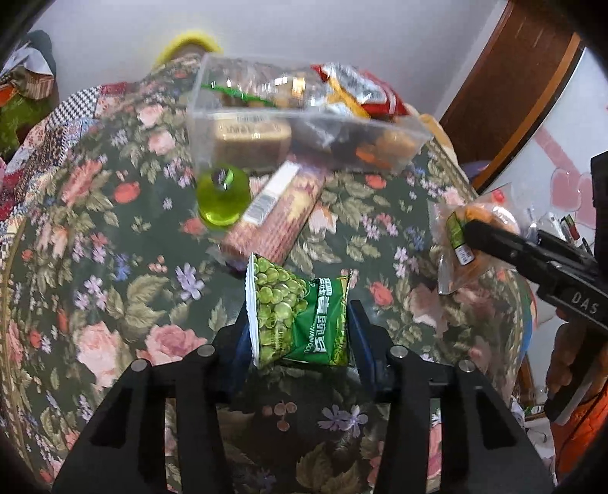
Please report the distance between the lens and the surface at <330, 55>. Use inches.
44.6in

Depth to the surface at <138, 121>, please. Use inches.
8.4in

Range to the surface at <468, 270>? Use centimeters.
14.2cm

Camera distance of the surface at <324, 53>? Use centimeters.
111.3cm

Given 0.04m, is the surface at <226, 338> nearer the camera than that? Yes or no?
No

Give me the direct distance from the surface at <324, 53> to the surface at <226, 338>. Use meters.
1.635m

